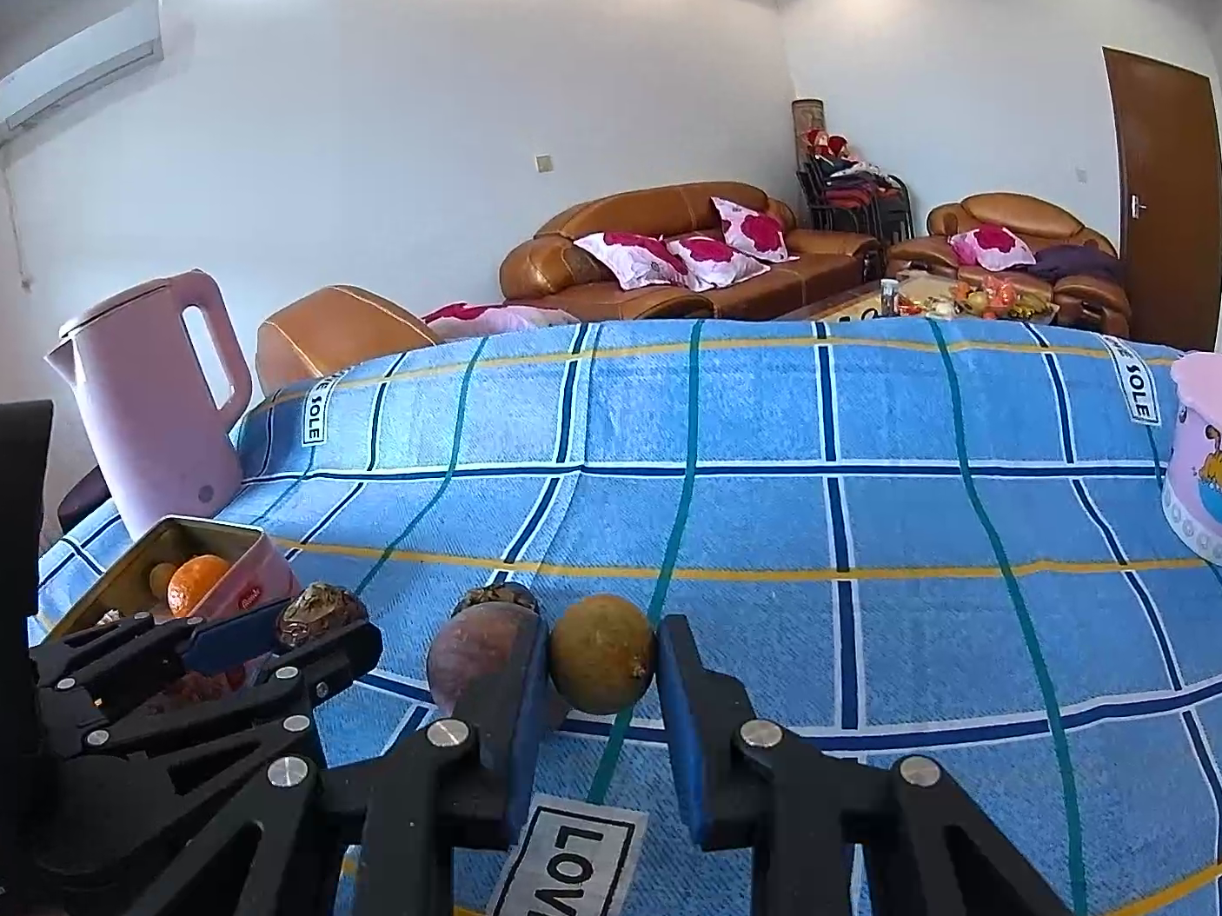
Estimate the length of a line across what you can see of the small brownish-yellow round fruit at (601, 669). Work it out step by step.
Real span ~ 2.7 cm
Edges: (601, 594), (601, 713)
Apparent span = 713 - 594 = 119 px
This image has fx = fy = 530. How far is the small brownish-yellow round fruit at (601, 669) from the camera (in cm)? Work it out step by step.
Distance = focal length * real span / apparent span = 530 * 2.7 / 119 = 12.0 cm
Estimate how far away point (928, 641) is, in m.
0.165
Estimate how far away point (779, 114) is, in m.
3.108
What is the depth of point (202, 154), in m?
1.350
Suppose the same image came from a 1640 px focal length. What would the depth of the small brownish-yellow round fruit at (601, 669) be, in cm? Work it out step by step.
Distance = focal length * real span / apparent span = 1640 * 2.7 / 119 = 37.2 cm
